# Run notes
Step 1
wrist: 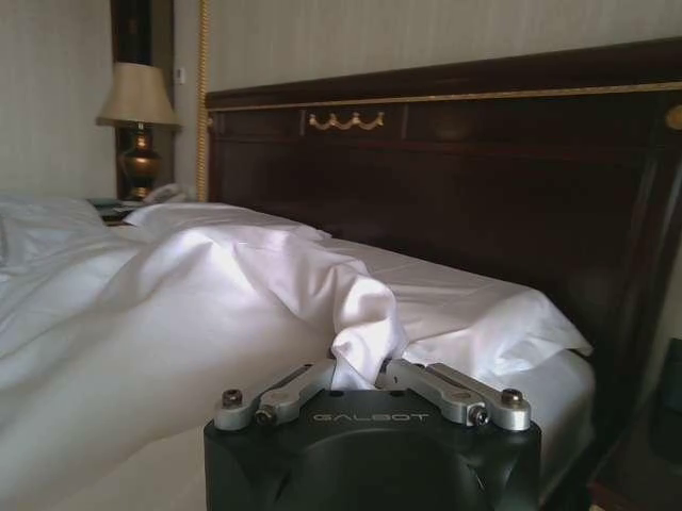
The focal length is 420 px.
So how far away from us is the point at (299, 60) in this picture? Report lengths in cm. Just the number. 157.6
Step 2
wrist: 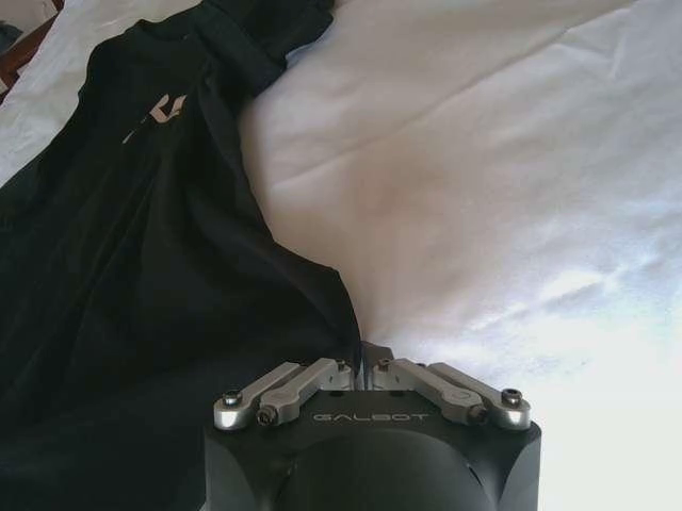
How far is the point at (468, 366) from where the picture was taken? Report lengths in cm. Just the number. 19.5
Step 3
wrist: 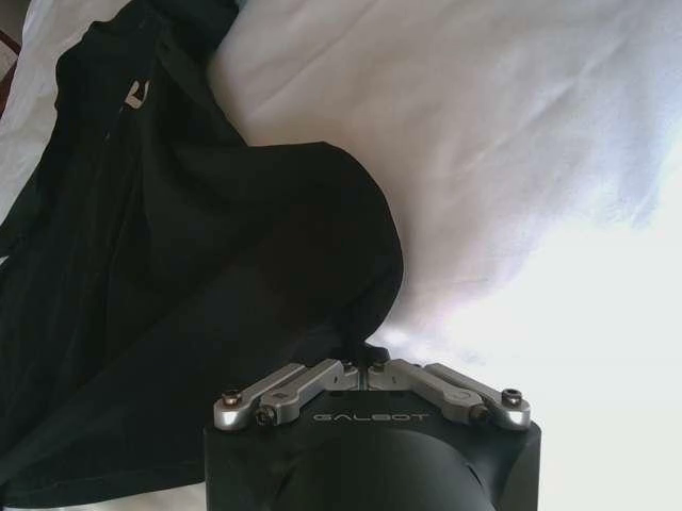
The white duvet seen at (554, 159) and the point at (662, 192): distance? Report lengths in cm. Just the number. 4.1
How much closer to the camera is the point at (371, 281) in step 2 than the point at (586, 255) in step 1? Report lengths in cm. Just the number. 66.2
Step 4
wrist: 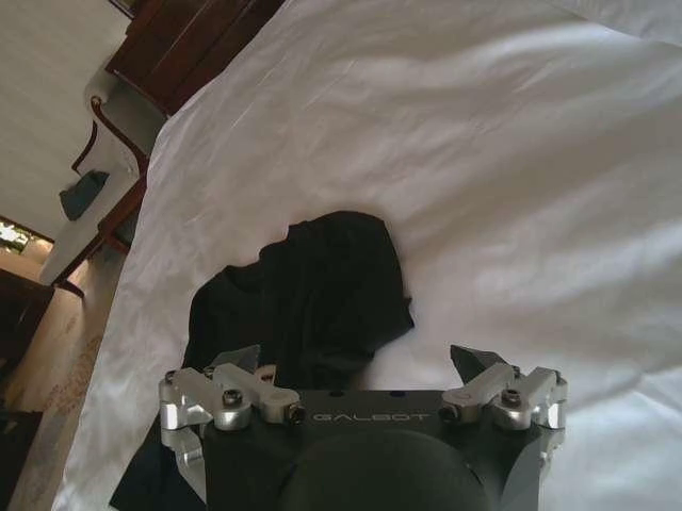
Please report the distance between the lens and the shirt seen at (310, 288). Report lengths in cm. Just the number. 52.4
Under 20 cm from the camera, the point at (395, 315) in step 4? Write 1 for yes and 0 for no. 0
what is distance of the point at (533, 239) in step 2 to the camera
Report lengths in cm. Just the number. 20.3
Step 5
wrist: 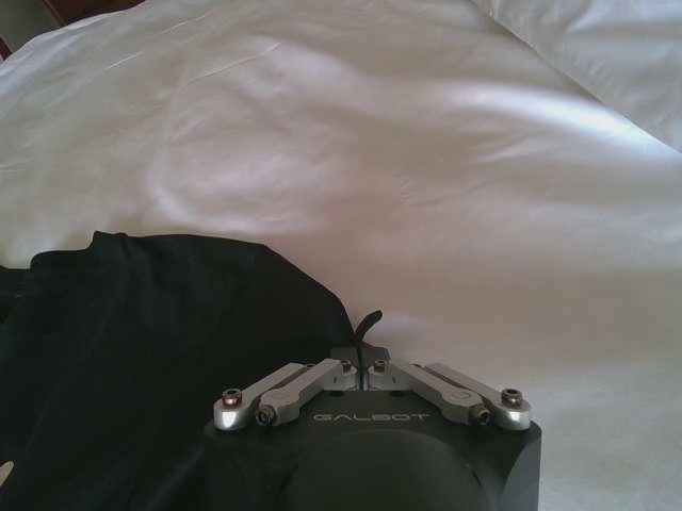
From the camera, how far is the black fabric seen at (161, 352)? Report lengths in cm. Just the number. 27.0
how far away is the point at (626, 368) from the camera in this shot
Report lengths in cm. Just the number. 18.1
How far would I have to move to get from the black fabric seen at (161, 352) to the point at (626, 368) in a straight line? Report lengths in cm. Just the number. 25.6
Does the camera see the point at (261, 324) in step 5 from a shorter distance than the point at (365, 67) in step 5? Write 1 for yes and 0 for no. 1
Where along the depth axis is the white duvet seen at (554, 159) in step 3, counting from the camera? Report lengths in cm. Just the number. 18.1
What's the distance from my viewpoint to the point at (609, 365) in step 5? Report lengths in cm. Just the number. 18.4
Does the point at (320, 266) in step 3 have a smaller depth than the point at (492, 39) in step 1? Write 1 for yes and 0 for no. 1
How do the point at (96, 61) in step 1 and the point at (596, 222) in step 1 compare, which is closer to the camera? point at (596, 222) in step 1
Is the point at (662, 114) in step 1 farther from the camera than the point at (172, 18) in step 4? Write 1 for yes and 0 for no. 0
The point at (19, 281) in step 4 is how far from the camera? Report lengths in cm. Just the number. 439.9
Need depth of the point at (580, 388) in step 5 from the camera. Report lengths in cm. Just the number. 18.1
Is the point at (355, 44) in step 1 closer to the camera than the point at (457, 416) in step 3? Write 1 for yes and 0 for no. 0
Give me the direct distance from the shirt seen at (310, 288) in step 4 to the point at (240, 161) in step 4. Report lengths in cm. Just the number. 48.0
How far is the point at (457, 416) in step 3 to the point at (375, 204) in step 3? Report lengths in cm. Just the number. 12.7
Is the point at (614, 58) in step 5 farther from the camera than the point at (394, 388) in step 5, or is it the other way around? point at (614, 58) in step 5
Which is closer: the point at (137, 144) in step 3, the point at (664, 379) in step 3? point at (664, 379) in step 3
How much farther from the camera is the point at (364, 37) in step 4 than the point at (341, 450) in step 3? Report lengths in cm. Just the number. 67.0
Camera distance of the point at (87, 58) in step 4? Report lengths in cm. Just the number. 304.4
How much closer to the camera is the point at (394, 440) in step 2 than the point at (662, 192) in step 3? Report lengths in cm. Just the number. 5.2
